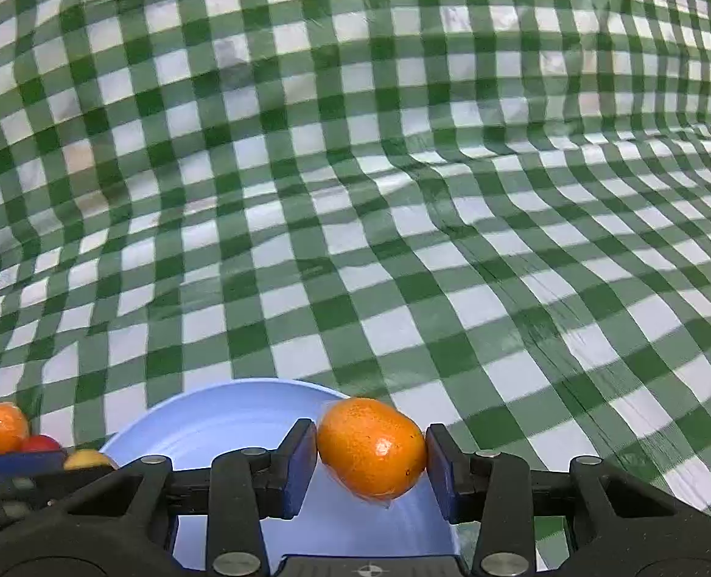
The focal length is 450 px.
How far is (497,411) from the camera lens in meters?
0.247

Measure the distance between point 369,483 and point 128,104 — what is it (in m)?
0.440

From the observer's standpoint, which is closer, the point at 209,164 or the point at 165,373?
the point at 165,373

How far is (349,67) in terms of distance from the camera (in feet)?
1.441

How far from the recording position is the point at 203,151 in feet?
1.462

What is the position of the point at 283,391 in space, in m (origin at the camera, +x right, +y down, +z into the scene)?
(-0.039, 0.055, 0.239)

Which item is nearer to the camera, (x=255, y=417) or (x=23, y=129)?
(x=255, y=417)

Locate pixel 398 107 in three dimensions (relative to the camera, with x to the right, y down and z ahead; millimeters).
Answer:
(46, -201, 475)

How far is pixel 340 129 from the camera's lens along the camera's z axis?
0.473m

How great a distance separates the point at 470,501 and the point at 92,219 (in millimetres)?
484

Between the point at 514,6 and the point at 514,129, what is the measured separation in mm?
156

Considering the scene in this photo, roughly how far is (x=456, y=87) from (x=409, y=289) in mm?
290

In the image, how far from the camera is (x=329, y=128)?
1.541 feet

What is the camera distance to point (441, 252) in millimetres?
349

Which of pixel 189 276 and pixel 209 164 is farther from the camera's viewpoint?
pixel 209 164

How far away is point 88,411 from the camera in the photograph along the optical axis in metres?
0.263

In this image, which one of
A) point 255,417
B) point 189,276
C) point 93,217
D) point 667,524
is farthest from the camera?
point 93,217

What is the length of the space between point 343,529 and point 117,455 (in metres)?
0.130

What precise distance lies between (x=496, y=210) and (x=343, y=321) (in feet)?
0.627

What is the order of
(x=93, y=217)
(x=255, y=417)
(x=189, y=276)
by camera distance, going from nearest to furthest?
(x=255, y=417) < (x=189, y=276) < (x=93, y=217)

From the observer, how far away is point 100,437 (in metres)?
0.249

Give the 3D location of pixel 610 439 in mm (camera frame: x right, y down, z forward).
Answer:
(144, 83, 218)

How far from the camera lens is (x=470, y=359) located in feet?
0.906
